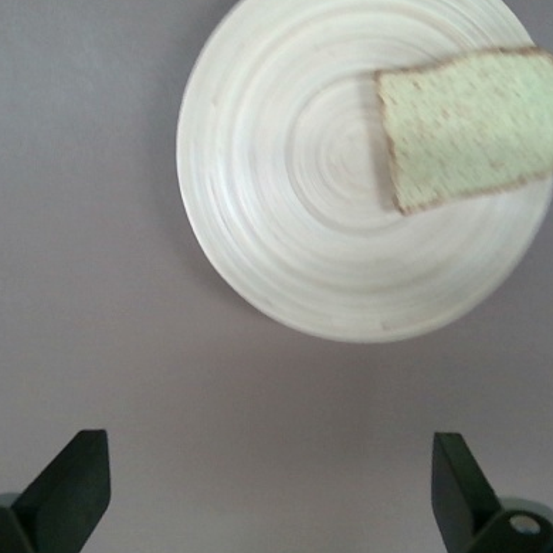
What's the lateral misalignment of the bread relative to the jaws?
right: 14.5 cm
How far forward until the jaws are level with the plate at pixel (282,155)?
29.6 cm
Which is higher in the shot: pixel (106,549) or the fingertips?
the fingertips
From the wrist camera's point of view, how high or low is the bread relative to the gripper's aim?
up: 14.4 cm
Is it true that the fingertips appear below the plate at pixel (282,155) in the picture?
yes
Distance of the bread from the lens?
42.9 cm
